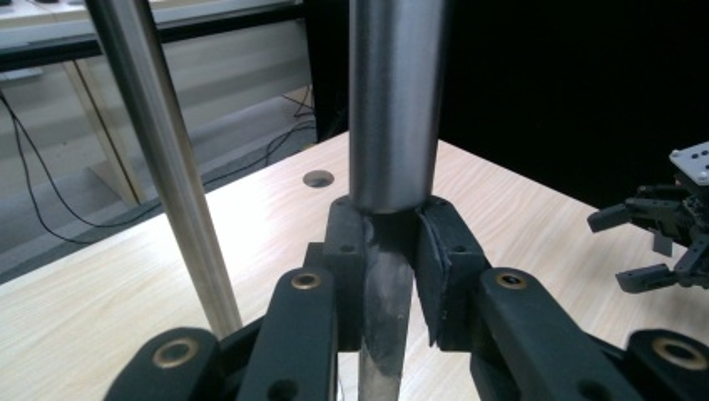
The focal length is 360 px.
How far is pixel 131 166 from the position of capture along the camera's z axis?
1.41 m

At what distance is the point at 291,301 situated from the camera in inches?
2.59

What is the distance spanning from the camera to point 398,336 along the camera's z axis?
106 mm

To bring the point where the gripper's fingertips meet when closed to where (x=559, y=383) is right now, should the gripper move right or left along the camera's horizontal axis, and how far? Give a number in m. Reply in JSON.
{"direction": "right", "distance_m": 0.018}

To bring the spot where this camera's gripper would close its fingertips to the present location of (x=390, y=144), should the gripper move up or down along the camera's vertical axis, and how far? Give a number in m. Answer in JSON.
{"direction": "up", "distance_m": 0.021}

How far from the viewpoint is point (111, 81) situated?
3.986ft

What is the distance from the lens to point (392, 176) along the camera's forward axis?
0.09 metres

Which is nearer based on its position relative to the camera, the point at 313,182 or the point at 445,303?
the point at 445,303

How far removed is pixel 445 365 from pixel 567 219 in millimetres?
304

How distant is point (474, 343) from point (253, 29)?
168.6 cm

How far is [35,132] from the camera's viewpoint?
112.7 centimetres

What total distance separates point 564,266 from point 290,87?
1.60 metres

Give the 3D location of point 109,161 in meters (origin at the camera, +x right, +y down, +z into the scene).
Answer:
(-0.903, -0.146, 1.327)

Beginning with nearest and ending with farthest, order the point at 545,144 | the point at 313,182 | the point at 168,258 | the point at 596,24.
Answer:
the point at 168,258 → the point at 313,182 → the point at 596,24 → the point at 545,144

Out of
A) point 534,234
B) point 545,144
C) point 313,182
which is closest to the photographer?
point 534,234

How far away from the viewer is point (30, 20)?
39.49 inches

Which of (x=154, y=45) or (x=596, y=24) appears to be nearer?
(x=154, y=45)

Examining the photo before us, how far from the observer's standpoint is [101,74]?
1187 mm

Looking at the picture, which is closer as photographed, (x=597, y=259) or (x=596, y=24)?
(x=597, y=259)

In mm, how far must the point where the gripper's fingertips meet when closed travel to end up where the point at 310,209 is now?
411

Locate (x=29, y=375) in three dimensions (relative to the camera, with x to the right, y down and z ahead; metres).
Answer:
(-0.297, 0.159, 0.330)

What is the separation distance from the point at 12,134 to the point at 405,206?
4.765ft

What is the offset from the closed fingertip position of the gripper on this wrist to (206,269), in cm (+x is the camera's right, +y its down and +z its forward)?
(-8.5, 2.8, 7.1)

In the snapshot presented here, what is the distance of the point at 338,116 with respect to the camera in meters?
1.54

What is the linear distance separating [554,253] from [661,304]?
0.12 meters

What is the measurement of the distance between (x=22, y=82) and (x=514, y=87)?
1418 mm

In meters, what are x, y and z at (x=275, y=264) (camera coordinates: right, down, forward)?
(-0.096, 0.077, 0.437)
